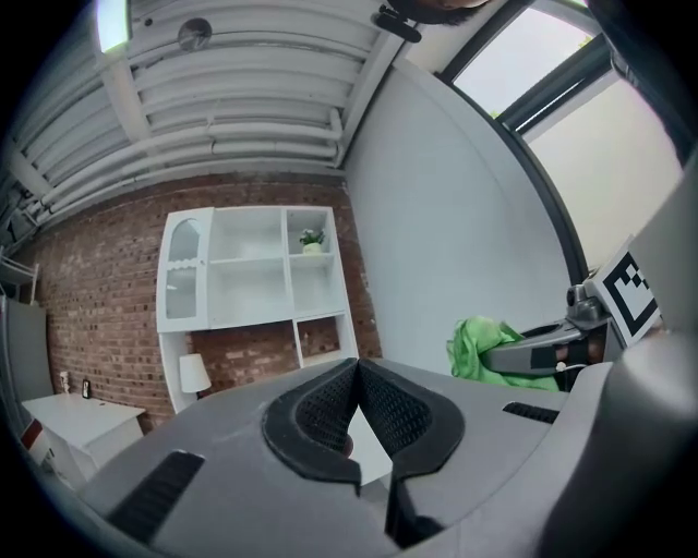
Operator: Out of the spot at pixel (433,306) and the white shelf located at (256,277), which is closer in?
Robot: The spot at pixel (433,306) is closer.
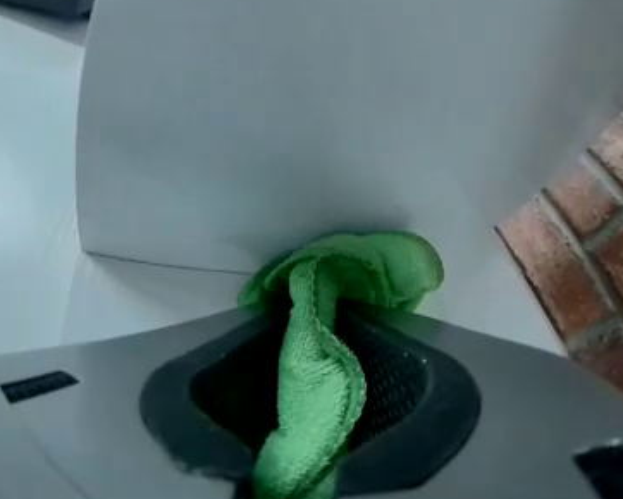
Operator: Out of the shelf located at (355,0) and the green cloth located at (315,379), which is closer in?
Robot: The shelf is closer.
